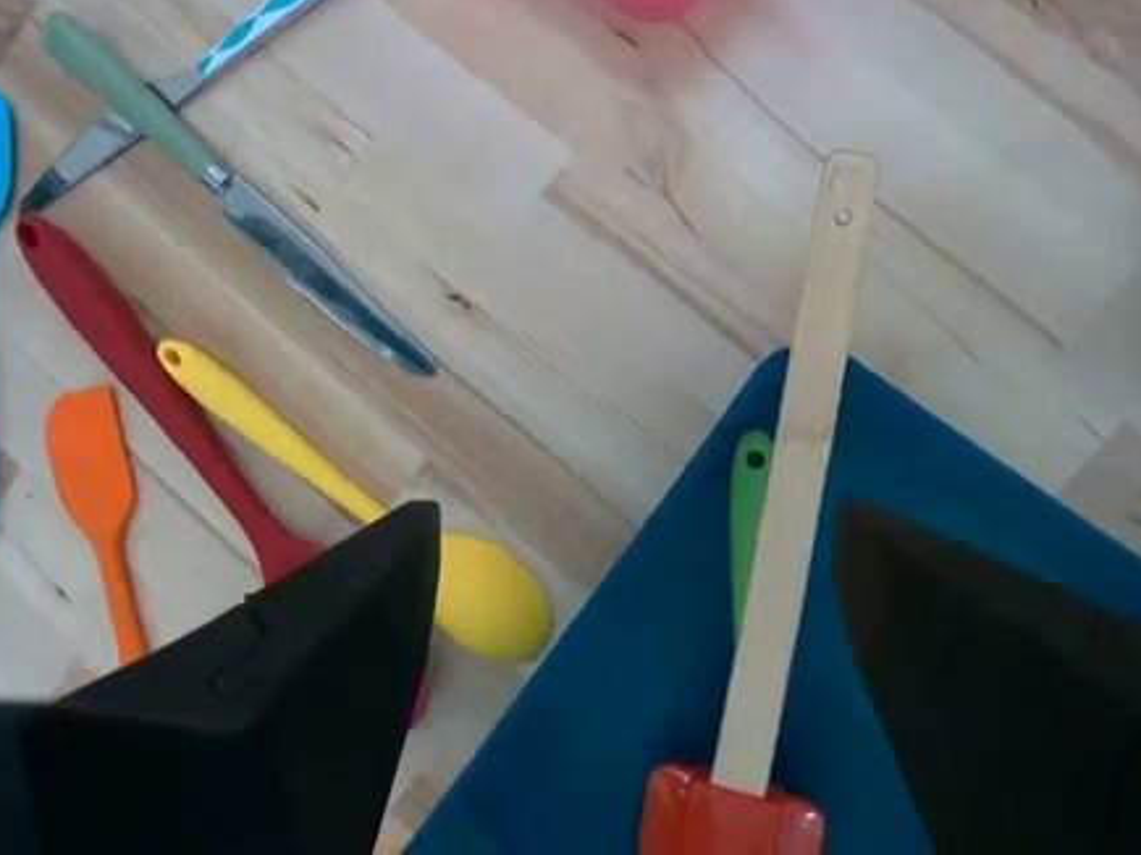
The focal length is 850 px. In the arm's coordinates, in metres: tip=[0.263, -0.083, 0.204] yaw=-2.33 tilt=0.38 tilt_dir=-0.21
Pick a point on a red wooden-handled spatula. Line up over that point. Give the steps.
Red wooden-handled spatula: at (796, 517)
Going straight down, the gripper lands at: (706, 416)
Offset right in the picture ≈ 0.030 m
Offset up in the picture ≈ -0.027 m
Picture right, in the arm's axes = (cos(yaw), sin(yaw)) = (cos(-2.33), sin(-2.33)) = (-0.688, -0.725)
Picture up, in the arm's axes = (-sin(yaw), cos(yaw)) = (0.725, -0.688)
Move = offset right × picture right + offset up × picture up = 0.030 × (-0.688, -0.725) + (-0.027) × (0.725, -0.688) = (-0.040, -0.003) m
Target = tip + move = (0.263, -0.083) + (-0.040, -0.003) = (0.223, -0.086) m
Distance to move = √((-0.040)² + (-0.003)²) = 0.040 m
Lined up before the move (within 0.02 m)? 0.040 ≥ 0.02, so no
